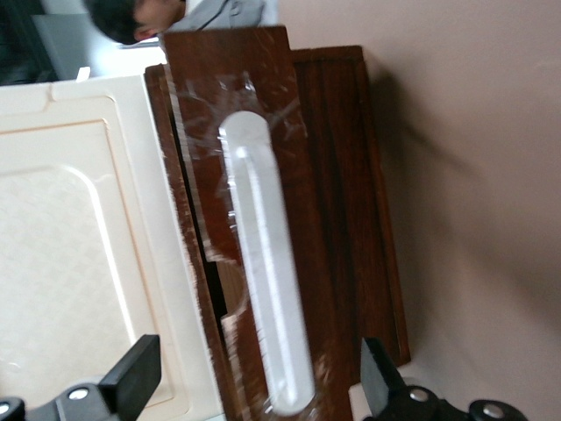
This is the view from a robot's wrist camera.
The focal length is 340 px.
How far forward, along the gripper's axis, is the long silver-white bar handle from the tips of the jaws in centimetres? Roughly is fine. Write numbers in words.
Six centimetres.
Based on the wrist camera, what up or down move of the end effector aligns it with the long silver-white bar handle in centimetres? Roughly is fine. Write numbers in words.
Up: one centimetre.
